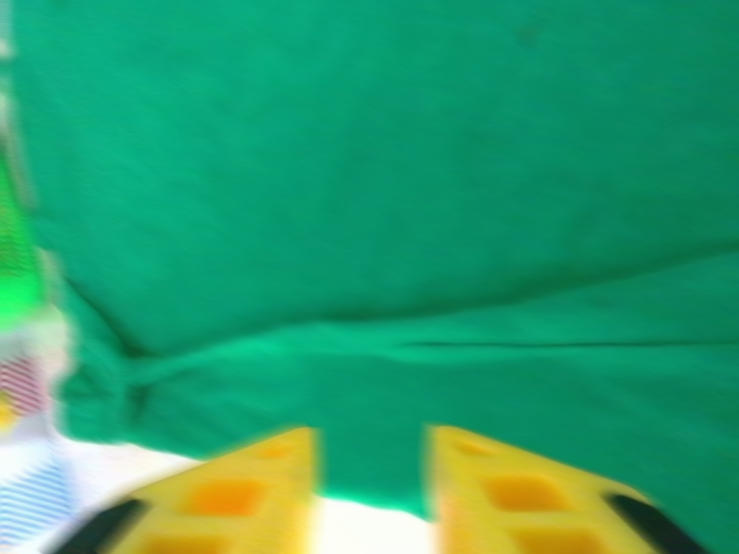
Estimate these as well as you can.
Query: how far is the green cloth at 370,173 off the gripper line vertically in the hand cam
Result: 3.0 centimeters up in the tool frame.
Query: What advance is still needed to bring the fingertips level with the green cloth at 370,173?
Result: 11.4 centimeters or so.
